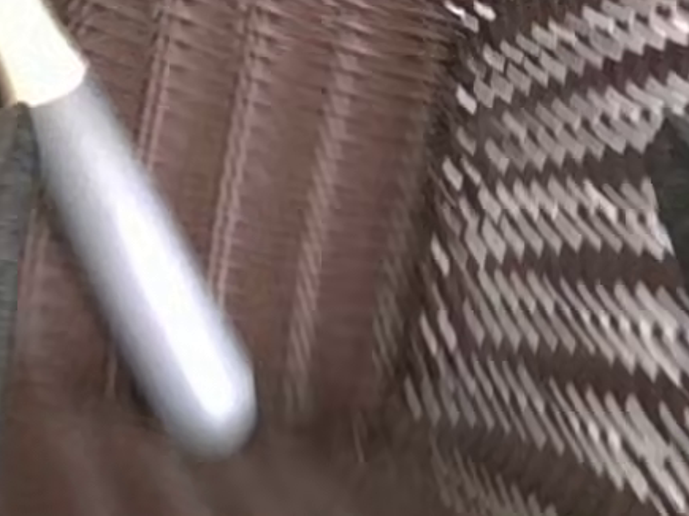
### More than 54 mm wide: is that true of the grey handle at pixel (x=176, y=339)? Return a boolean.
false

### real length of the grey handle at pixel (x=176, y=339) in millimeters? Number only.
87

